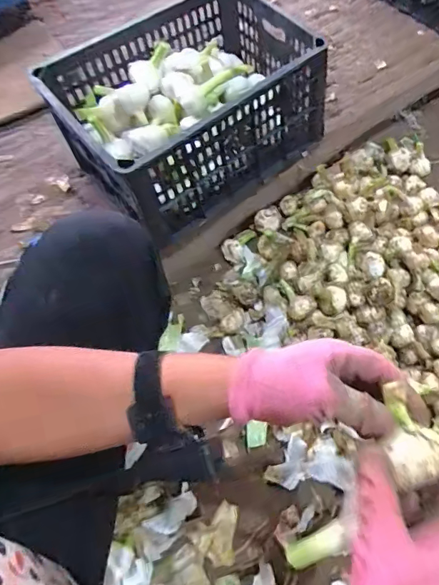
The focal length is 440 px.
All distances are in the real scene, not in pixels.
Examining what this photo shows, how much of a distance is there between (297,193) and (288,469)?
1.852 ft

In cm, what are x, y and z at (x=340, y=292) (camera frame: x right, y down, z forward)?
(23.0, -0.2, 80.0)

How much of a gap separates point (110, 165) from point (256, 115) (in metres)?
0.269

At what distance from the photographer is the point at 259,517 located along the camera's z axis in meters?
0.727

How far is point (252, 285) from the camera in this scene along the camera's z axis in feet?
2.841

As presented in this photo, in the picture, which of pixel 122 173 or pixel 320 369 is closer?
pixel 320 369

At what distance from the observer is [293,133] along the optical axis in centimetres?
84.4

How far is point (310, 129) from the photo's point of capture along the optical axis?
34.02 inches

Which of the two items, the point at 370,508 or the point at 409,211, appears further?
the point at 409,211

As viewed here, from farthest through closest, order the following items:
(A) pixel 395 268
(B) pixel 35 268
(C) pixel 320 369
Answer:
1. (A) pixel 395 268
2. (B) pixel 35 268
3. (C) pixel 320 369

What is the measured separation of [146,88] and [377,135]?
0.590m

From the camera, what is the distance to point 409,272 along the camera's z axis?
0.835m

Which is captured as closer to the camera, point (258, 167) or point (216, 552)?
point (216, 552)

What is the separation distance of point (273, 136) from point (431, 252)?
396 millimetres

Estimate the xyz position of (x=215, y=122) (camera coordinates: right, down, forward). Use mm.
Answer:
(-2, -268, 681)

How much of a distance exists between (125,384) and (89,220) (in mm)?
192

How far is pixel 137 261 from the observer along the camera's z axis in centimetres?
49.0

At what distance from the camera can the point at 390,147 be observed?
101.9 centimetres

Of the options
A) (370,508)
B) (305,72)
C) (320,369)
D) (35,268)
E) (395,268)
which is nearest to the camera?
(370,508)

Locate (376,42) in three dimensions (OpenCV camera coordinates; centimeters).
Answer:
(40.1, -64.1, 103.2)

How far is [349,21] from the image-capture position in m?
1.094

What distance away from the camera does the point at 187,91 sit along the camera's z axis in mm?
740

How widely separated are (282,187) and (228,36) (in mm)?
331
